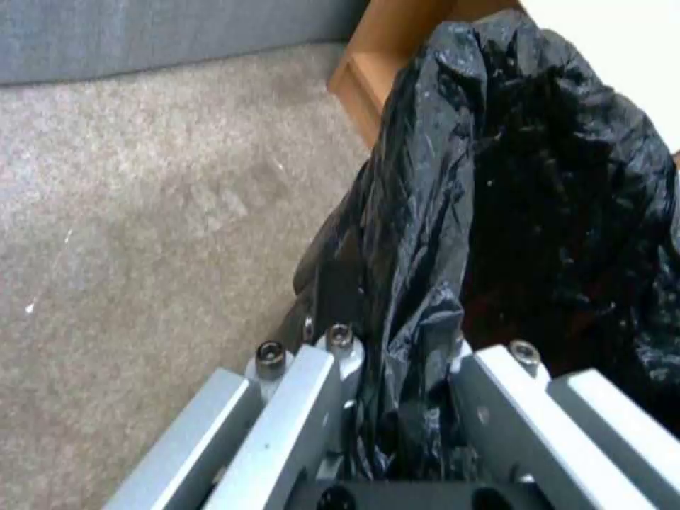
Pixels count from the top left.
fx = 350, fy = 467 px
- How far away from the viewer does the surface at (654, 230) sit? I need it in centimetres.
= 17.3
- So how far away from us is the surface at (418, 341) in this picture? I need it in centimetres.
= 10.5
- Find the depth of the surface at (81, 439). I need it in centimetres.
= 26.2
- depth check: the surface at (431, 388) vs the surface at (301, 445), which is farther
= surface at (431, 388)
- Which sits in front relative to the camera, the surface at (299, 251) or the surface at (382, 59)?
= surface at (299, 251)
